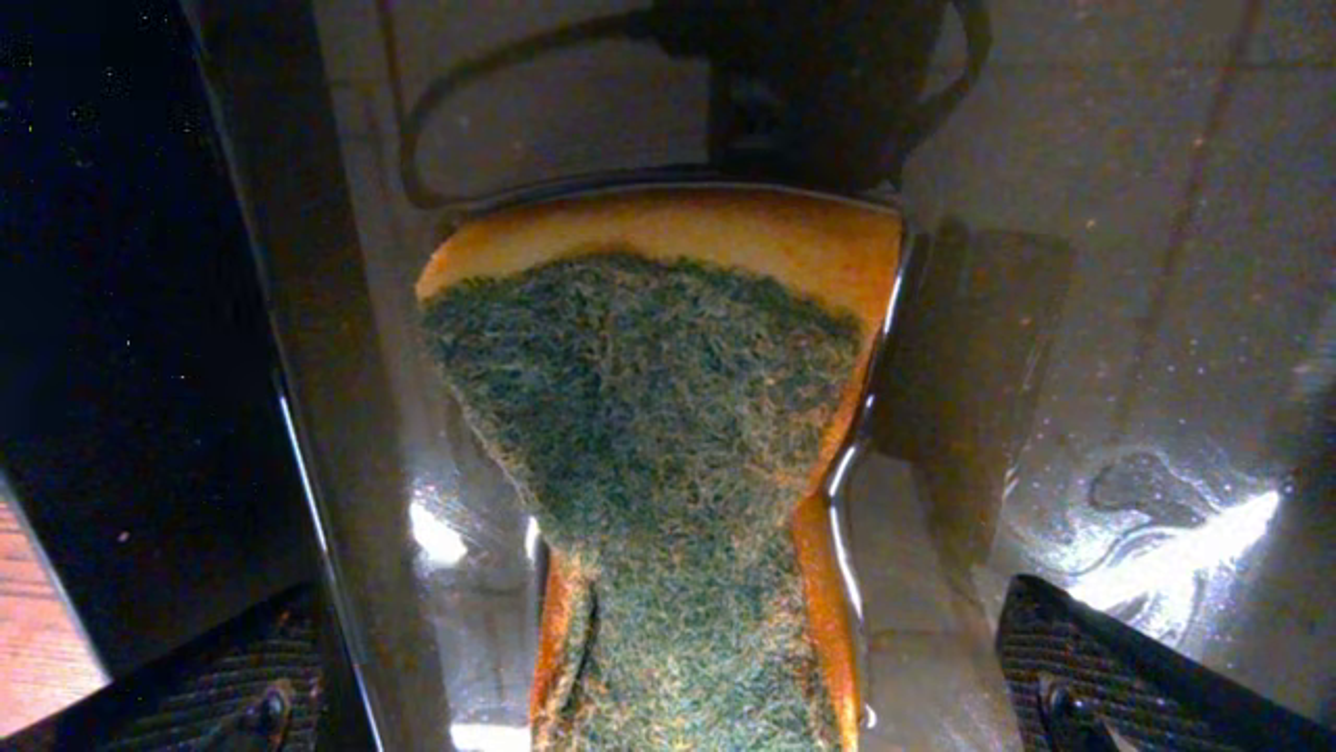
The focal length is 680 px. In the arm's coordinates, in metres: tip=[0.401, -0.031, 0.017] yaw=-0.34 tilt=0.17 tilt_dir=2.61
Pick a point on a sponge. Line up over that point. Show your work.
Sponge: at (648, 460)
Going straight down, the gripper lands at: (660, 615)
Offset right in the image ≈ -0.002 m
Offset up in the image ≈ 0.025 m
Image right, in the arm's axes = (cos(yaw), sin(yaw)) = (cos(-0.34), sin(-0.34)) = (0.943, -0.333)
Image up, in the arm's axes = (-sin(yaw), cos(yaw)) = (0.333, 0.943)
Move = offset right * image right + offset up * image up = -0.002 * (0.943, -0.333) + 0.025 * (0.333, 0.943) = (0.006, 0.024) m
Goal = tip + move = (0.401, -0.031) + (0.006, 0.024) = (0.407, -0.007) m
Distance to move = sqrt(0.006^2 + 0.024^2) = 0.025 m
Lined up already (within 0.02 m)? 0.025 >= 0.02, so no
